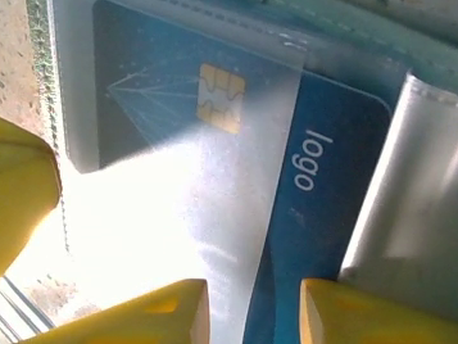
end effector line-up move for the blue credit card seen at <220, 190> (centimeters)	1 left, then 2 up
the blue credit card seen at <220, 190> ahead of fingertips along the gripper's axis (centimeters)	1
